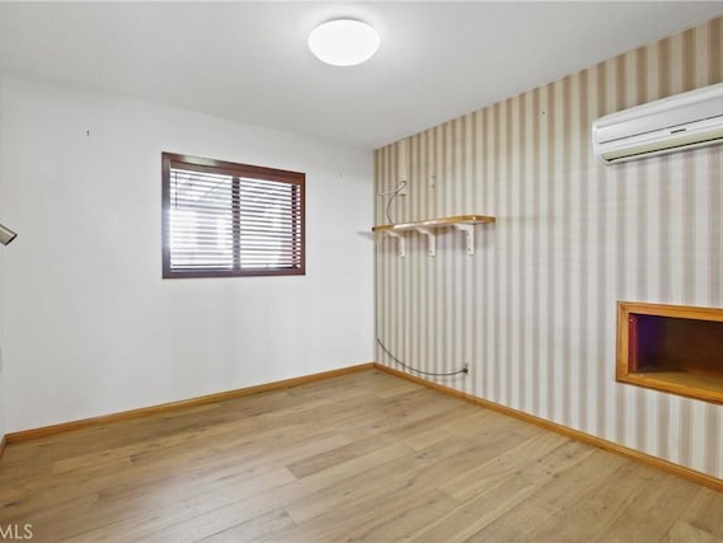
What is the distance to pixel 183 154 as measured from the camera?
322 centimetres

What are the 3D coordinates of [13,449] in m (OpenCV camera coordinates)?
(-2.33, 1.19, 2.48)

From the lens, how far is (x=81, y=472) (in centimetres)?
223

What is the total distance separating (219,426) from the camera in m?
2.88

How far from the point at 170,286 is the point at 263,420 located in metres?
1.36

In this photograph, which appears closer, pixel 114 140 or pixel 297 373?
pixel 114 140

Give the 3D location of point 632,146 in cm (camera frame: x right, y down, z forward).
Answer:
(161, -74, 228)

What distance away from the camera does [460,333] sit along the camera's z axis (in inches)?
140

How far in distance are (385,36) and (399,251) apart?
2.32m

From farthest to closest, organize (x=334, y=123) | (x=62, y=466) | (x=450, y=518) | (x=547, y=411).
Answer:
(x=334, y=123), (x=547, y=411), (x=62, y=466), (x=450, y=518)

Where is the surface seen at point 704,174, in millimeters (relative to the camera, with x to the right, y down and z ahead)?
(1918, -540, 2158)

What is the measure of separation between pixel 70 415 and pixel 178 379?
2.49ft

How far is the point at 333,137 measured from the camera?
4.08 meters

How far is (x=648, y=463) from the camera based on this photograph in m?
2.36

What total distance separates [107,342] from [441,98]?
329cm

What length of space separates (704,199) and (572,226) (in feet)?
2.34

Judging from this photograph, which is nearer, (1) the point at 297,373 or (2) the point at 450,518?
(2) the point at 450,518

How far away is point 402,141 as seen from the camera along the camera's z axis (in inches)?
164

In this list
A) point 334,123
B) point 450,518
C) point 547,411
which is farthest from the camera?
point 334,123

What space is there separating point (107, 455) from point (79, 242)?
5.04 feet

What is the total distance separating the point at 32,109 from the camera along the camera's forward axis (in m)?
2.62

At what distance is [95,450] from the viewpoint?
8.16 feet

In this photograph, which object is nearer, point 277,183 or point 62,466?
point 62,466
